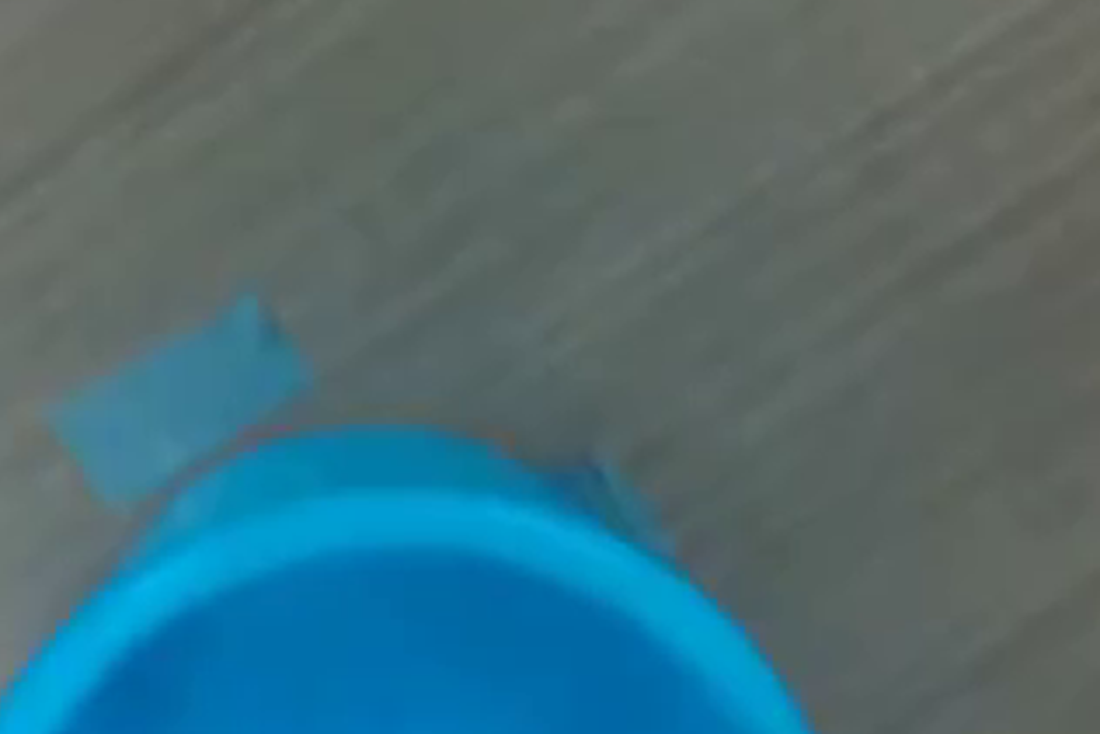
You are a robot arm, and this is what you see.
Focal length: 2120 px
(1) Could you tell me how long the small blue tape scrap at (214, 380) is in the real world (metres)? Number only.
Solution: 0.034
(2) will need to grip the small blue tape scrap at (214, 380), how wide is it
Use metres. Number only.
Solution: 0.016
